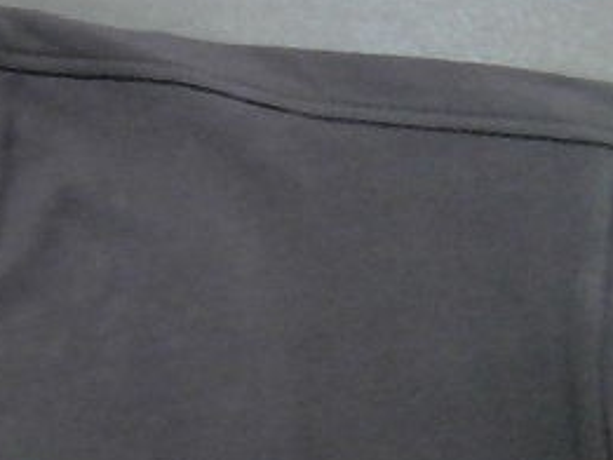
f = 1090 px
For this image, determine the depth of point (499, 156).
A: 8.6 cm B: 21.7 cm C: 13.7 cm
B
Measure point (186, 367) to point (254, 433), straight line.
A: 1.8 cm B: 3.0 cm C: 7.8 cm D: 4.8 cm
A
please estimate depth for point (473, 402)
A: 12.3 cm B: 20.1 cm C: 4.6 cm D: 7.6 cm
B
